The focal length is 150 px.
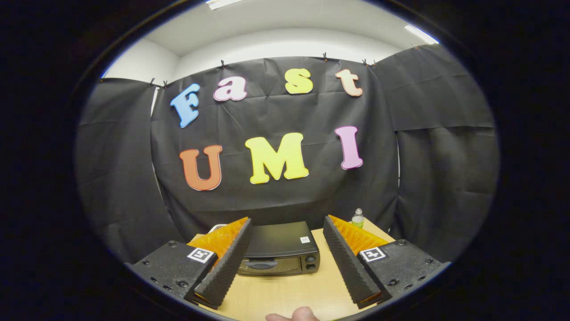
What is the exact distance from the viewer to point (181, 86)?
0.741 m

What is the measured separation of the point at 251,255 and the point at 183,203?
2.321 feet

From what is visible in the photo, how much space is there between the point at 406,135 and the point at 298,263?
116.6cm

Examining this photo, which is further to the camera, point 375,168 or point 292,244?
point 375,168

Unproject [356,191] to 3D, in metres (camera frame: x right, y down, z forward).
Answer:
(0.469, 0.202, 0.914)

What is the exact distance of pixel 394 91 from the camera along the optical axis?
2.640 ft

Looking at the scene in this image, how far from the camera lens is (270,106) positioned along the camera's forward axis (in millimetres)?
861

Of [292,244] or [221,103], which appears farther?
[221,103]

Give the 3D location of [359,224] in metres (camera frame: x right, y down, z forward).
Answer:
(0.331, 0.316, 0.578)

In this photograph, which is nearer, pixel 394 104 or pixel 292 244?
pixel 292 244

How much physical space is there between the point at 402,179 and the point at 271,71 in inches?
54.26

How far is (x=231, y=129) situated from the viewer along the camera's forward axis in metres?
0.836

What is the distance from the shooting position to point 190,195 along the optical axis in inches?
30.50

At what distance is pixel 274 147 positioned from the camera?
0.870 metres

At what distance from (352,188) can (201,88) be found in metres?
1.361

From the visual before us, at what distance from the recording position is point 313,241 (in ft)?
1.401

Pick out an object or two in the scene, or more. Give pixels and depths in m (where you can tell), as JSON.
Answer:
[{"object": "black toaster oven", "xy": [280, 249], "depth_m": 0.393}, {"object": "wooden table", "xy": [325, 286]}, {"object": "green label", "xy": [359, 224]}]

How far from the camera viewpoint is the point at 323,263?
1.556 feet
